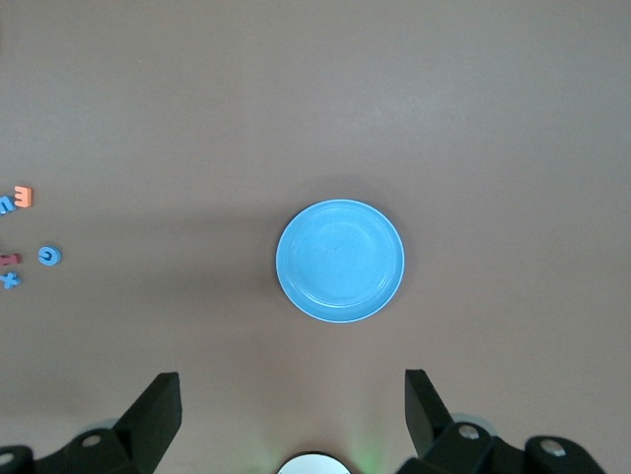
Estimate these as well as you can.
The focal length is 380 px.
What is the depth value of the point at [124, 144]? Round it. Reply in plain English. Along the camera's viewing axis, the point at [124, 144] is 58 cm out.
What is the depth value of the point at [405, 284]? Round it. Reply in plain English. Along the camera's viewing axis, the point at [405, 284] is 61 cm out.
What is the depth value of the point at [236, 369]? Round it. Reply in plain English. Along the camera's viewing axis, the point at [236, 369] is 66 cm out.
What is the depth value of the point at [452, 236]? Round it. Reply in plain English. Along the camera's viewing axis, the point at [452, 236] is 59 cm out.
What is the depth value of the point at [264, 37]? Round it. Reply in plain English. Along the camera's viewing axis, the point at [264, 37] is 54 cm out.
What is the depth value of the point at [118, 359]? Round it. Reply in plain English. Along the camera's viewing axis, the point at [118, 359] is 66 cm out.
